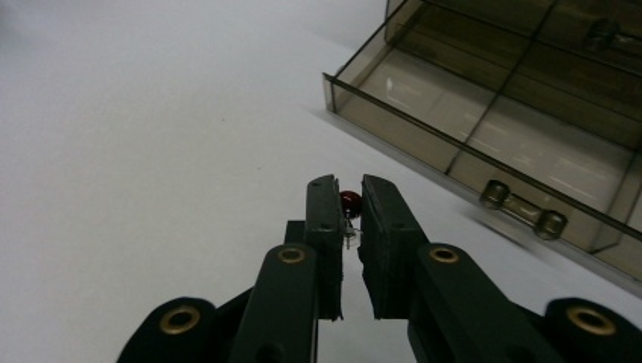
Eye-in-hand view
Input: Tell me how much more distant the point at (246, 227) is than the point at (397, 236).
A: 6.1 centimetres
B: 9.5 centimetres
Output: B: 9.5 centimetres
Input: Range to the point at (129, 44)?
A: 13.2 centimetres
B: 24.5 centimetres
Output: B: 24.5 centimetres
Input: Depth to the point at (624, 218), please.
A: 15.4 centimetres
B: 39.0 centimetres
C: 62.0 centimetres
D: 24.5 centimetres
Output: A: 15.4 centimetres
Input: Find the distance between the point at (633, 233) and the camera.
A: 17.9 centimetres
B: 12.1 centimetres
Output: B: 12.1 centimetres
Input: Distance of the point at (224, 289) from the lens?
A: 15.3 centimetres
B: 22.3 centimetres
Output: A: 15.3 centimetres
